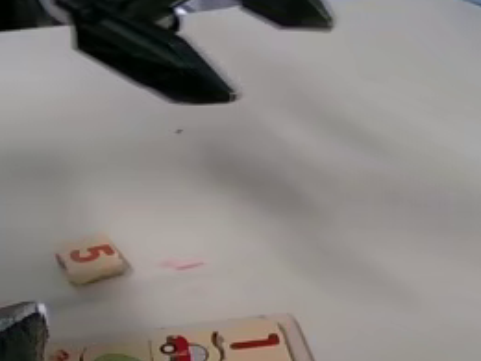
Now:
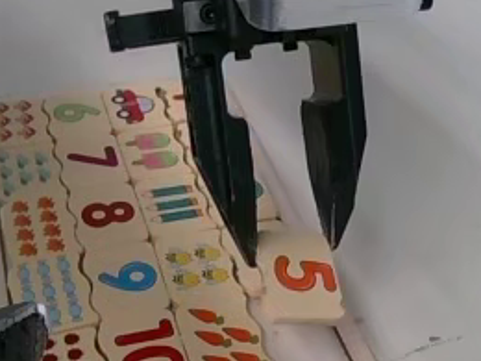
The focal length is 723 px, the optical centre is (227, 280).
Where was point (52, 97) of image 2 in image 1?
[94, 345]
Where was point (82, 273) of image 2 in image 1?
out of view
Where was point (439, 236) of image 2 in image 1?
out of view
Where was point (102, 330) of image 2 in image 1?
out of view
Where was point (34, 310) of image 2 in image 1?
on the gripper
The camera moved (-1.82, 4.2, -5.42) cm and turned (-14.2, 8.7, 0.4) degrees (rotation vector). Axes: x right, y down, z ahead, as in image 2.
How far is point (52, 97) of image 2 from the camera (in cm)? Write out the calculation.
Same point in image 1: (94, 345)
Lens distortion: small
With the camera's turn undone = (94, 345) rotated by (14.2, -8.7, -0.4) degrees = (-26, 165)
Disparity in x = -26 - 52 = -78 px
Pixels from centre = -26 - 227 = -253 px
Depth = (focal length · move right - pixels from centre · move ahead) / disparity = (723 · (-1.82) - (-253) · (-5.42)) / (-78) = (-1315.86 - 1371.26) / (-78) = -2687.12 / (-78) = 34.5 cm
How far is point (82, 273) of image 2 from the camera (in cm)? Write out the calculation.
Same point in image 1: out of view, so can't triangulate
Estimated depth ≈ 27.3 cm
